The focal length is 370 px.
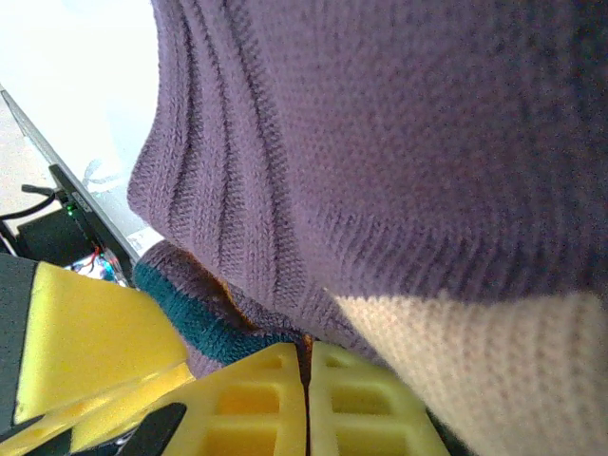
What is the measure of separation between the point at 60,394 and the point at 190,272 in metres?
0.040

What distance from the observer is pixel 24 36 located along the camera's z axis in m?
0.232

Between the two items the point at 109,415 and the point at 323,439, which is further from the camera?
the point at 109,415

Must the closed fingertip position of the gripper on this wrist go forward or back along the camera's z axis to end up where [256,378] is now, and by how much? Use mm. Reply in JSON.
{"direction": "back", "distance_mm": 22}

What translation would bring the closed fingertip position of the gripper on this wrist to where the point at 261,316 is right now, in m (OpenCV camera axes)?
(-0.012, -0.011, 0.002)

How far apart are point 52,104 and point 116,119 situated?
15.4cm

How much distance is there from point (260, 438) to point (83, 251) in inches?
16.40

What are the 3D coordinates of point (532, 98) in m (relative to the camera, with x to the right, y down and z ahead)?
(0.025, -0.014, 0.040)

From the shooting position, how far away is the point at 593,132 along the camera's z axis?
0.040m

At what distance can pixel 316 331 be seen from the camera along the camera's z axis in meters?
0.081

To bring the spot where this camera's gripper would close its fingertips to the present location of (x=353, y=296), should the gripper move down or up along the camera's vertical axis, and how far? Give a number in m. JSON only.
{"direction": "up", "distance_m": 0.023}

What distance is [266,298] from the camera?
0.080 meters

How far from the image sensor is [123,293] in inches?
3.87

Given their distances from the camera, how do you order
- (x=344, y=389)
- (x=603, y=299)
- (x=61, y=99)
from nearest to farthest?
1. (x=603, y=299)
2. (x=344, y=389)
3. (x=61, y=99)

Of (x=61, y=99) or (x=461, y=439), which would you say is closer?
(x=461, y=439)

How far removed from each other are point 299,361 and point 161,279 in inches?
1.81

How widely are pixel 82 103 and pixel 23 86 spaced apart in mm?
221

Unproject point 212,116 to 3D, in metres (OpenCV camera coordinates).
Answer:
(-0.017, -0.021, 0.069)

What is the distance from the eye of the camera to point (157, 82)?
111 mm

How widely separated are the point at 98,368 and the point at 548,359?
91mm

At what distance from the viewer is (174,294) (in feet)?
0.331

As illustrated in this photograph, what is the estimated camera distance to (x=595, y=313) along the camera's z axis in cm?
4.2

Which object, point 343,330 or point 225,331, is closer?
point 343,330

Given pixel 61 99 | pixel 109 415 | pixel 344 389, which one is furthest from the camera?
pixel 61 99

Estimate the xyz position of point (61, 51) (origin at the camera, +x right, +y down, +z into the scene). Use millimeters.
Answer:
(-117, -86, 180)

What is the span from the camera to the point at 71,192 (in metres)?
0.418

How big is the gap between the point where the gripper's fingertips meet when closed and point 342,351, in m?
0.014
